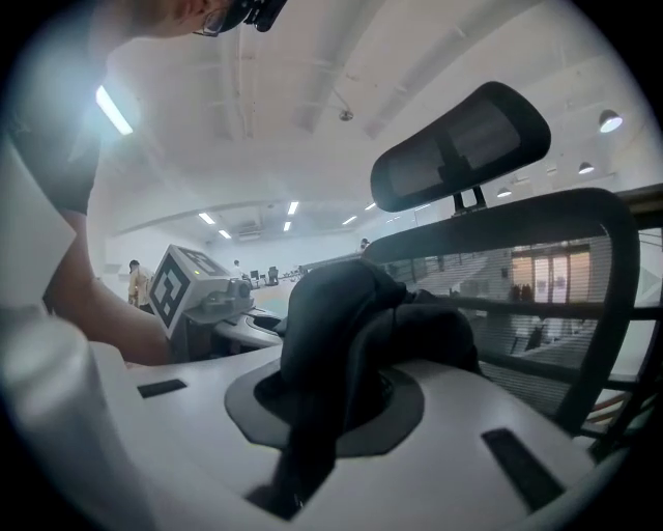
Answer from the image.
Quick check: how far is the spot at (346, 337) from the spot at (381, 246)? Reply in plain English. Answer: Straight-line distance, the spot at (346, 337) to the spot at (381, 246): 1.2 ft.
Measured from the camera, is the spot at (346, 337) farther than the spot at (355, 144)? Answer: no
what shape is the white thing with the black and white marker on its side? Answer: a cube
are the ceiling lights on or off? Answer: they're on
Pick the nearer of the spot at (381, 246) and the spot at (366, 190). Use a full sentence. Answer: Comparing how far the spot at (381, 246) and the spot at (366, 190) are from the camera, the nearer is the spot at (381, 246).
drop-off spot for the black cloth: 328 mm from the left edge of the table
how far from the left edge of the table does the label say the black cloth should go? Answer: the label says it should go 328 mm from the left edge.
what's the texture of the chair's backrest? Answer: see-through mesh
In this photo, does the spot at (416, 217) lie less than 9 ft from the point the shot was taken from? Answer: no
